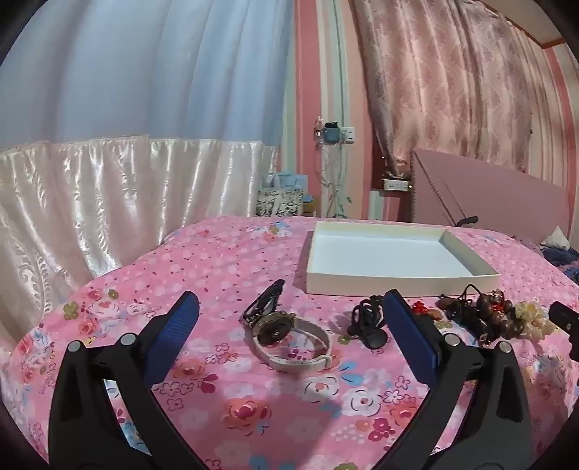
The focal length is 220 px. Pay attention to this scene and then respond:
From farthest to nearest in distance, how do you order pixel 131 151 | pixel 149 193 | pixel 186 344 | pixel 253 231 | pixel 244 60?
1. pixel 244 60
2. pixel 253 231
3. pixel 149 193
4. pixel 131 151
5. pixel 186 344

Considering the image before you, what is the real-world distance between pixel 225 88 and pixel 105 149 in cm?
43.9

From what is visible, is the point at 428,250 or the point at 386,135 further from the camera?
the point at 386,135

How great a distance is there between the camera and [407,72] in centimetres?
91.2

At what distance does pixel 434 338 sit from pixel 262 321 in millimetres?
166

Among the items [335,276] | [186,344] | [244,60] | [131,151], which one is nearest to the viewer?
[186,344]

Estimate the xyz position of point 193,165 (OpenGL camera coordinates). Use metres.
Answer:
(-0.261, 0.177, -0.560)

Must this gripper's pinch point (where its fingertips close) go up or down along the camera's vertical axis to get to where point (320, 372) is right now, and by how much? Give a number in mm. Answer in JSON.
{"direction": "down", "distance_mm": 94}

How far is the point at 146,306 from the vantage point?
0.774ft

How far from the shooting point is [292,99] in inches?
45.54

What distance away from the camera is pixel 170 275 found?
303mm

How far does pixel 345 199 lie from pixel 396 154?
412 mm

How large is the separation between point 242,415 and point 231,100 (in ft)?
2.533

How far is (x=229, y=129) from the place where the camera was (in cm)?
66.3

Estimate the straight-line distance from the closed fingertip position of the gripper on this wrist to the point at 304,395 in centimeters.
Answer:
10.4

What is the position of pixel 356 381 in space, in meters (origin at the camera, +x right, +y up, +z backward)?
(0.060, -0.133, -0.157)

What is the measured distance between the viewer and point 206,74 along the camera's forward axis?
0.477 metres

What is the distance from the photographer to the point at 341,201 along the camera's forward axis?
4.186ft

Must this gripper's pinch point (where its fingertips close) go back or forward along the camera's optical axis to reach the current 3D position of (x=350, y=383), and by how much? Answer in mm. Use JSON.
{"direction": "forward", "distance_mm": 26}

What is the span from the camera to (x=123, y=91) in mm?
248

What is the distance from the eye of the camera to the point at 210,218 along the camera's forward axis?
2.097ft

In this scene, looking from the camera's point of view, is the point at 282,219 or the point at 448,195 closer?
the point at 282,219

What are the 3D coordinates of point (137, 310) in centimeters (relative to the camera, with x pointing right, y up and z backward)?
(-19.7, -10.5, -22.9)

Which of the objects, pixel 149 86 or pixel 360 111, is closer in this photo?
pixel 149 86

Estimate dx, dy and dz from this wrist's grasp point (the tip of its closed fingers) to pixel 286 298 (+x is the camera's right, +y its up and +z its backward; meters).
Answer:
(-0.004, -0.056, -0.158)

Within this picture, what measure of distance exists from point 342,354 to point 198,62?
0.690 meters

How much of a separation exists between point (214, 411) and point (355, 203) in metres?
1.263
